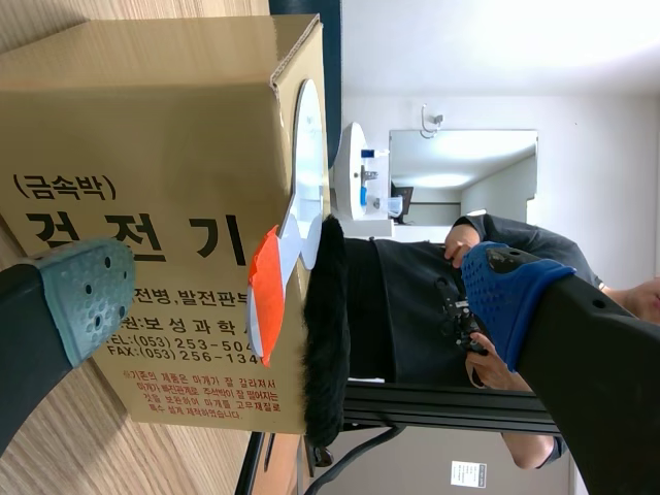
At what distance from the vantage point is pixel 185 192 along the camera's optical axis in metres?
0.120

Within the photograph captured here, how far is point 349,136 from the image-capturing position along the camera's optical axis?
2267 mm

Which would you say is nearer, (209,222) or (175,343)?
(209,222)

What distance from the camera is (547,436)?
31.67 inches

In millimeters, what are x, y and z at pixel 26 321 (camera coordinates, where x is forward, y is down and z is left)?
(82, 16, 64)

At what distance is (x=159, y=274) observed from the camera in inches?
5.64

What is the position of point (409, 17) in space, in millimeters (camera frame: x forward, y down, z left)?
(1782, -1017, -329)

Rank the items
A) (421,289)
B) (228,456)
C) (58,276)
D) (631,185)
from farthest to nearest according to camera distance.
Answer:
(631,185)
(421,289)
(228,456)
(58,276)

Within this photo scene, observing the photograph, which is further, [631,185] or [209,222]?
[631,185]

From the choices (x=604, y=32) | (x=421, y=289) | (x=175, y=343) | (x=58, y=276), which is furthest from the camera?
(x=604, y=32)

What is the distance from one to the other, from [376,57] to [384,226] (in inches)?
37.05

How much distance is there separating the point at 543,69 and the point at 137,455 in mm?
2538

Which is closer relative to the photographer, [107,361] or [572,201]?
[107,361]

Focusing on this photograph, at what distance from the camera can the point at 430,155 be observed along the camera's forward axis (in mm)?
2842

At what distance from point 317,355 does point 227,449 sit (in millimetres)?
263

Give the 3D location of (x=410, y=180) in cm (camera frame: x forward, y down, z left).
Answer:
(321.4, -51.0, -59.4)

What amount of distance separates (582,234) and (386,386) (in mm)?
2117

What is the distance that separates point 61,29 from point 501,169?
3.054 meters

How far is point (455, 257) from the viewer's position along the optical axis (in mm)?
970

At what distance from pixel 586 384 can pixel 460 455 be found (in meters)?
2.716

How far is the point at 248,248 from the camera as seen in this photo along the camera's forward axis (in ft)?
0.431

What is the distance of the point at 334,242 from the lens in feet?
0.585

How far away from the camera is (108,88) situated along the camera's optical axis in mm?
104
